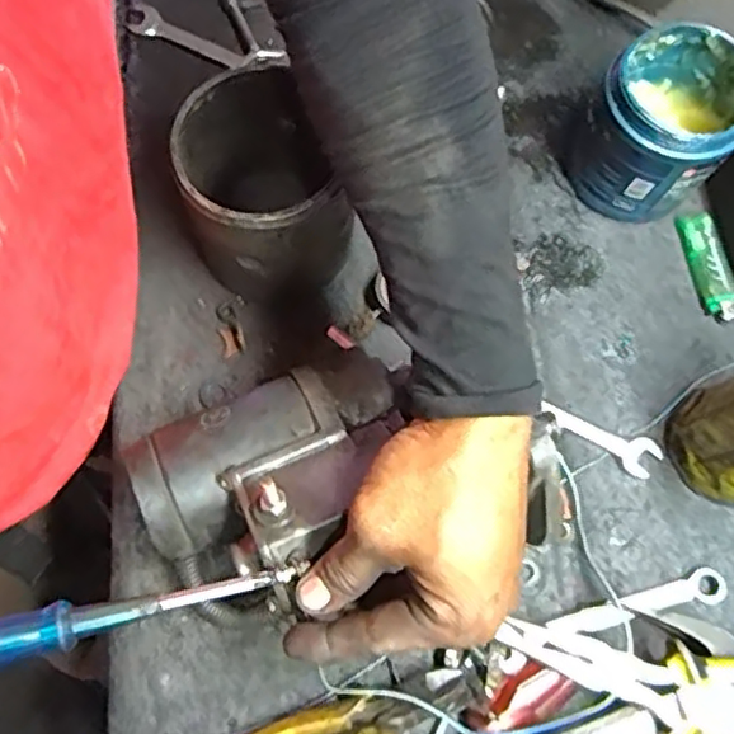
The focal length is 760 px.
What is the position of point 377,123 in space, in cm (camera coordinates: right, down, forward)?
(0.4, -9.9, 30.7)

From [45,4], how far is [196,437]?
23.4cm

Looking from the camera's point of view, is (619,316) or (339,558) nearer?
(339,558)

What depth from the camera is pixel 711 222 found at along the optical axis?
553 millimetres

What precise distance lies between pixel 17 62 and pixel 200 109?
0.18m

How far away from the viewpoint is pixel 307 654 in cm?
35.6

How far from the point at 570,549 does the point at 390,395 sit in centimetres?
16.6

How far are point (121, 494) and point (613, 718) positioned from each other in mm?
316

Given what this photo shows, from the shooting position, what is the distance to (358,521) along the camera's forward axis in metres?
0.33

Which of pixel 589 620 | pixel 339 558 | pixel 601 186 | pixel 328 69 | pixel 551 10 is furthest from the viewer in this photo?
pixel 551 10

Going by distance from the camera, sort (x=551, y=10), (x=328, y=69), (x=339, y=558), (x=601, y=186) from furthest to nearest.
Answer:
(x=551, y=10), (x=601, y=186), (x=339, y=558), (x=328, y=69)

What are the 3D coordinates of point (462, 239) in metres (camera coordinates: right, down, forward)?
(0.038, -0.052, 0.310)

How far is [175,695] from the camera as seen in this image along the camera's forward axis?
0.44m

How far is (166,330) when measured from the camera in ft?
1.71

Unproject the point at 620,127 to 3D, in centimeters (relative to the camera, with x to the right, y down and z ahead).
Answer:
(15.8, -15.1, 48.7)

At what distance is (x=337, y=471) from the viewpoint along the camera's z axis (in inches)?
15.87

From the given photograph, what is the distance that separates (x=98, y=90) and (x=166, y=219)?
0.23 metres

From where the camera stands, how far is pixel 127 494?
0.48 m

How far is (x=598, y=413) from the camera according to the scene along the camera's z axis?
517 millimetres

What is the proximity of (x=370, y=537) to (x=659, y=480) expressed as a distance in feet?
0.84

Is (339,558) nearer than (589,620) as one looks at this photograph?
Yes

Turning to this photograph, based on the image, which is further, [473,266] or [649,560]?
[649,560]

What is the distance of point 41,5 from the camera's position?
259mm
